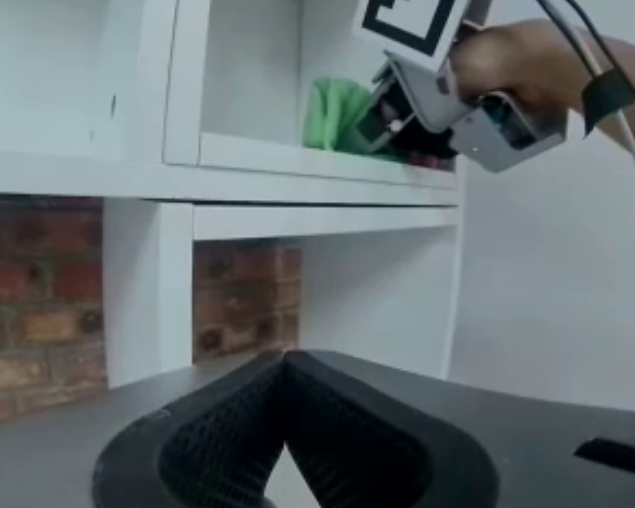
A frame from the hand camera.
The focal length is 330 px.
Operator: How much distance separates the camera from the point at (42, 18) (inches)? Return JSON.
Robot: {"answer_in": 8.4}
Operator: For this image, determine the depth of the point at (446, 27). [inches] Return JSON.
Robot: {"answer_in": 6.1}
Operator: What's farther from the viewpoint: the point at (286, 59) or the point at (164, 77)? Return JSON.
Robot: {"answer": "point at (286, 59)"}
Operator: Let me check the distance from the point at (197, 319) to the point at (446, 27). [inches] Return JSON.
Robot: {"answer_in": 18.4}
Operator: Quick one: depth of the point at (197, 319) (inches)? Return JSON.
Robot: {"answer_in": 18.7}
